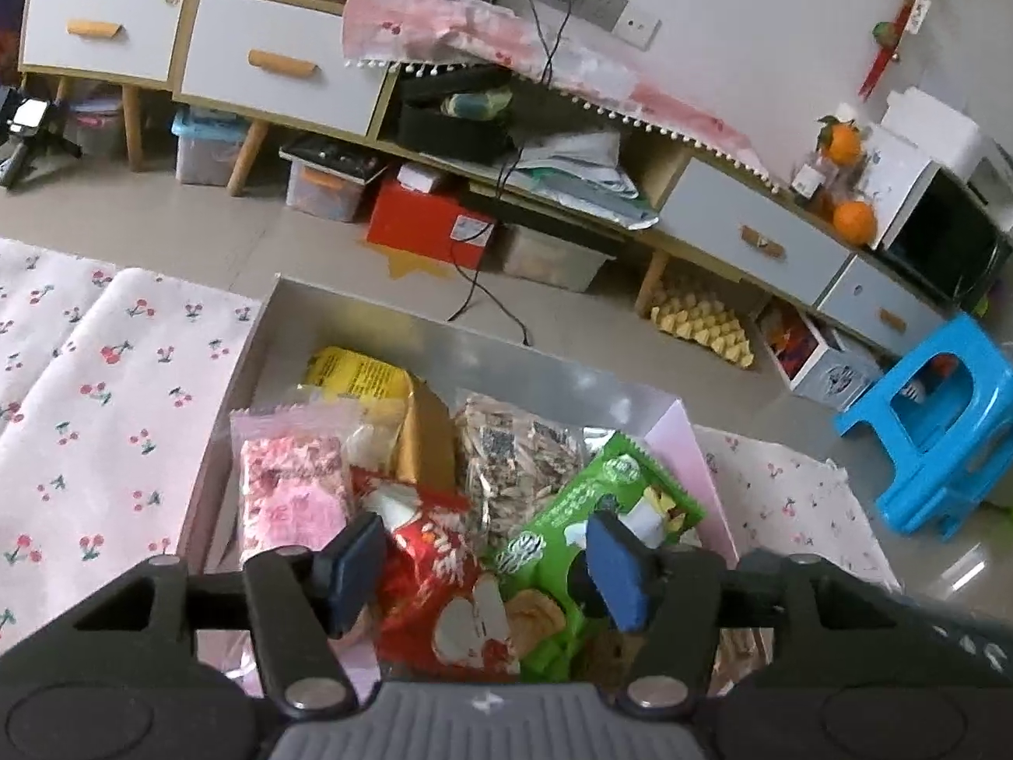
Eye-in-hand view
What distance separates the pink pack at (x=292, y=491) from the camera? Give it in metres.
0.173
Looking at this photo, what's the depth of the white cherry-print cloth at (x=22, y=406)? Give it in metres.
0.212
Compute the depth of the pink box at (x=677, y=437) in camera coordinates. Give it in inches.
13.3
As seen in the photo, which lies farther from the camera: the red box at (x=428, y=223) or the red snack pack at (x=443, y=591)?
red box
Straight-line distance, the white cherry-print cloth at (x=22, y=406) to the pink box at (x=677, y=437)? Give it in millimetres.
362
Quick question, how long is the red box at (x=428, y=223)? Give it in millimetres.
222
